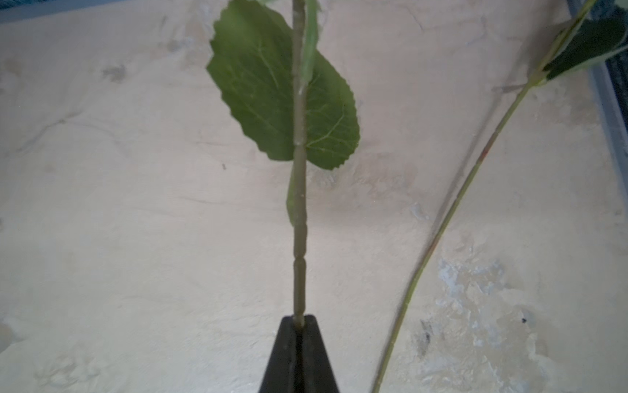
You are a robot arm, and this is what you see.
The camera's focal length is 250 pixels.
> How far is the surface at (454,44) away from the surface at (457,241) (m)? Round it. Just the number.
0.14
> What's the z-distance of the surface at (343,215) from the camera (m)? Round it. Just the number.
0.18
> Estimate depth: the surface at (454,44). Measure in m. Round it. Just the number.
0.20
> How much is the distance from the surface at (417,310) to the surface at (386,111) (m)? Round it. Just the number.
0.14
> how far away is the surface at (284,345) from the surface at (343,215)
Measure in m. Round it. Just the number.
0.12
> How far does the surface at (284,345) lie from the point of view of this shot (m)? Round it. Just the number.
0.08
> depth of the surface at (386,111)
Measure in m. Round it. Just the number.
0.19
